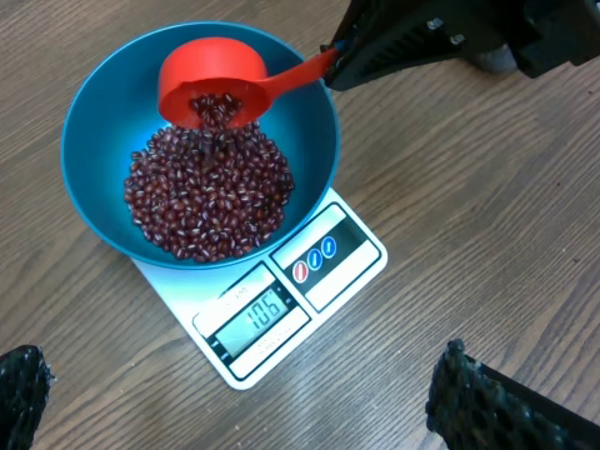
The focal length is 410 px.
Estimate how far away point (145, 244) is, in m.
0.272
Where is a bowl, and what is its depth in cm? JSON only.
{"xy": [114, 119], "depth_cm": 28.4}
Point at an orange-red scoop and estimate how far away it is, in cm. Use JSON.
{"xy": [214, 64], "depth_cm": 20.3}
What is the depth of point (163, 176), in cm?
29.0
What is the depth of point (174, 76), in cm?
20.8
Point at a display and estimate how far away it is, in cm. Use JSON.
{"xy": [259, 316], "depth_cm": 29.1}
